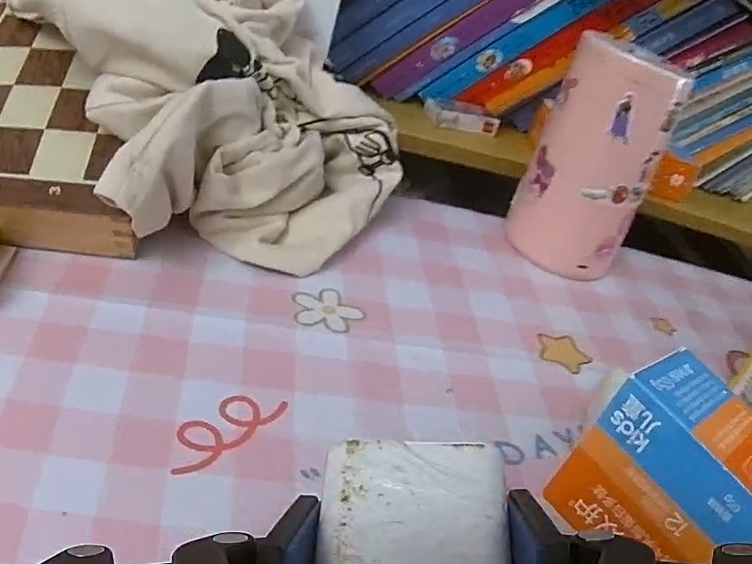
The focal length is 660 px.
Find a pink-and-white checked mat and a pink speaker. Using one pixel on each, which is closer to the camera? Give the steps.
Pink-and-white checked mat: at (61, 375), depth ≈ 26.9 cm
Pink speaker: at (593, 162), depth ≈ 41.3 cm
Depths: 26.9 < 41.3
Answer: pink-and-white checked mat
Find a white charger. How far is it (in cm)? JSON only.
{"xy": [411, 548], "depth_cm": 13.1}
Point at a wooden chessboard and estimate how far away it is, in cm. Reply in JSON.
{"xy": [1, 117], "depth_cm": 29.7}
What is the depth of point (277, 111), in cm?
38.7
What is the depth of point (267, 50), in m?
0.349
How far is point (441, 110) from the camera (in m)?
0.508
